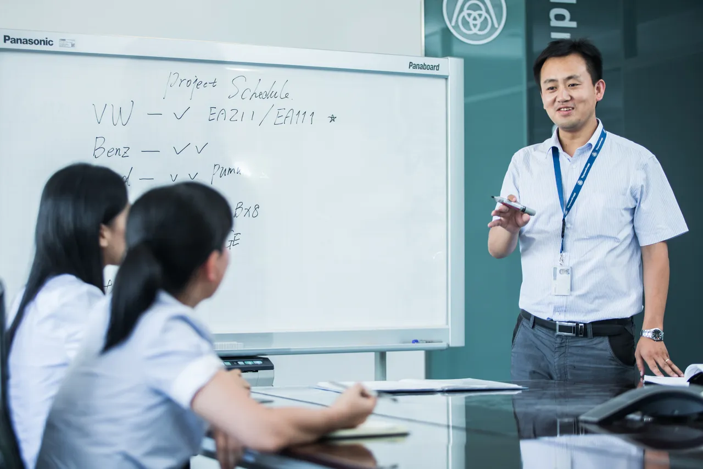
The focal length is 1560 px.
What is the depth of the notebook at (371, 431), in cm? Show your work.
Edges: (325, 436), (409, 432)
Physical span ≈ 14.7 cm
Span in the image = √((409 − 325)² + (436 − 432)²) = 84 px
Depth = focal length × physical span ÷ span in the image = 1560 × 14.7 ÷ 84 = 273.0 cm
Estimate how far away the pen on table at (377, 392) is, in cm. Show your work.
Edges: (330, 384), (395, 396)
Physical span ≈ 11.6 cm
Span in the image = √((395 − 330)² + (396 − 384)²) = 66 px
Depth = focal length × physical span ÷ span in the image = 1560 × 11.6 ÷ 66 = 274.2 cm
